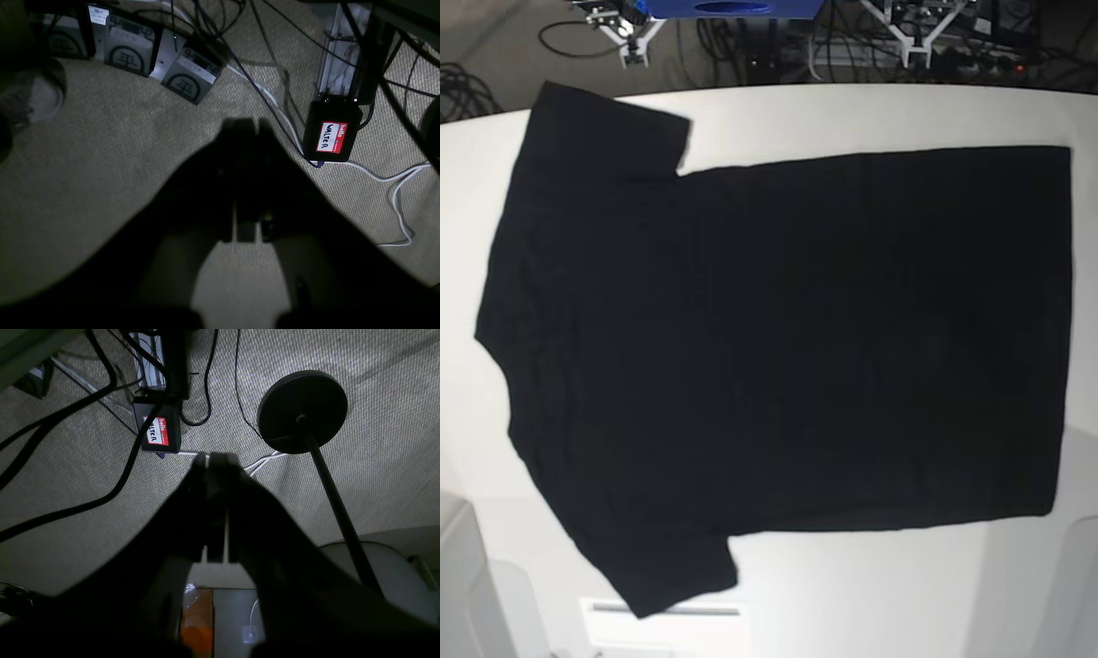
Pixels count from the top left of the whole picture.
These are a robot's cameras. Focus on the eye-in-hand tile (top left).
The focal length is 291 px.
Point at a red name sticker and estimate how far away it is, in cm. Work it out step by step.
Pixel: (332, 137)
Edge pixels: (328, 152), (335, 122)
Size in pixels = sqrt((335 - 328)^2 + (152 - 122)^2) = 31 px
Physical size ≈ 6.7 cm
Depth = focal length * physical size / size in pixels = 291 * 6.7 / 31 = 62.9 cm
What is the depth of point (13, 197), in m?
0.830
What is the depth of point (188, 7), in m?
0.556
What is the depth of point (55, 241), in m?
0.929
